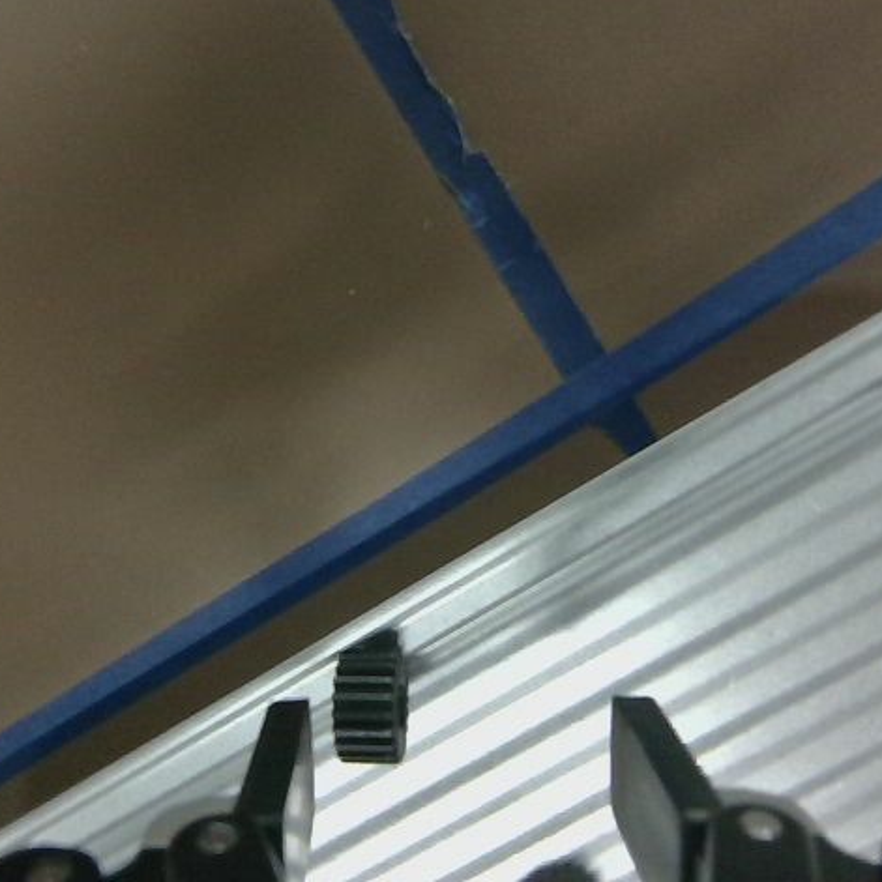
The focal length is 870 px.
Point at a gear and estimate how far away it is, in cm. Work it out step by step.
Pixel: (373, 676)
Opposite edges: (370, 637), (370, 761)
Size in the image = 761 - 637 = 124 px
Physical size: about 2.4 cm
Depth = focal length * physical size / size in the image = 870 * 2.4 / 124 = 16.8 cm
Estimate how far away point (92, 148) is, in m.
0.171
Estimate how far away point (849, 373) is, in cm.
16.9
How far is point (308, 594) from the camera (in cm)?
18.3
